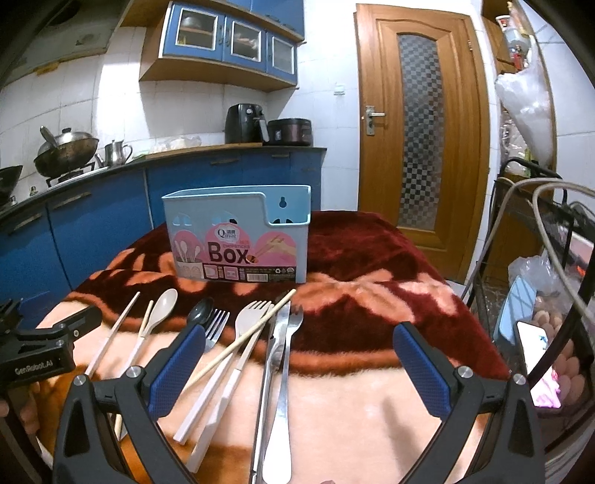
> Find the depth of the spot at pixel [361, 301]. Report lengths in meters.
~0.236 meters
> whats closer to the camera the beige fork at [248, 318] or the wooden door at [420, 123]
The beige fork
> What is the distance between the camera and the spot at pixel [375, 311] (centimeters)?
~21.8 centimeters
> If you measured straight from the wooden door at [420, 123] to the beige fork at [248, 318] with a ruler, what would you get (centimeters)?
~137.4 centimeters
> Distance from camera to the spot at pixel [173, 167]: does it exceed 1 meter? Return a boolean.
False
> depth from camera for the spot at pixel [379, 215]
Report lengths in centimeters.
~51.1 centimeters
